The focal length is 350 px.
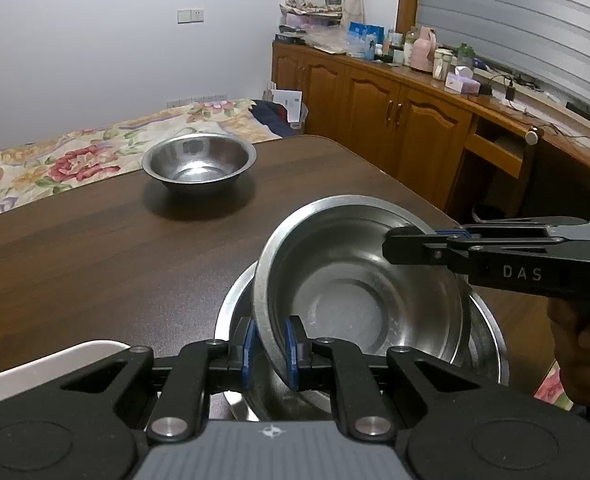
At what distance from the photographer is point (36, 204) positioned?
0.34 metres

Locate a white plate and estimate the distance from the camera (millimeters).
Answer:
(39, 368), 154 millimeters

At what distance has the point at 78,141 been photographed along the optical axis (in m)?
1.11

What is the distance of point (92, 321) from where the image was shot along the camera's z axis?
0.23 metres

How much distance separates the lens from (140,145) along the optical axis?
1114 mm

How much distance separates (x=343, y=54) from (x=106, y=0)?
1.40m

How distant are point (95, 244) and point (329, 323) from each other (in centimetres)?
24.2

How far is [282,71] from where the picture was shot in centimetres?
211.6

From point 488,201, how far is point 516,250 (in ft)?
5.30

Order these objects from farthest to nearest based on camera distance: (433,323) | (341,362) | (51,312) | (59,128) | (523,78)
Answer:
(59,128) → (523,78) → (51,312) → (433,323) → (341,362)

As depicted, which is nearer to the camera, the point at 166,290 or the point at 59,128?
the point at 166,290

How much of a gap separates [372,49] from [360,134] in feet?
1.58

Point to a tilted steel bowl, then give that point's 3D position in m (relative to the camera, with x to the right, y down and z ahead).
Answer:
[354, 294], at (0.036, 0.033, 0.204)

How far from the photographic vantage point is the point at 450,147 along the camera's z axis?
126.8cm

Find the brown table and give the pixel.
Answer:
[39, 257]

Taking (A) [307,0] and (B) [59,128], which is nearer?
(B) [59,128]

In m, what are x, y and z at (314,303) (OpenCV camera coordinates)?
(0.011, 0.036, 0.197)

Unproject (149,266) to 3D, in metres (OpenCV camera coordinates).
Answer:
(-0.127, 0.023, 0.282)

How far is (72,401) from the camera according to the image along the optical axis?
0.06 m

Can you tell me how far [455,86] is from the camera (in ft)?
4.05

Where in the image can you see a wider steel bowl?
[488, 341]

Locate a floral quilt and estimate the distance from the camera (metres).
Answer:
(39,164), 0.956 metres
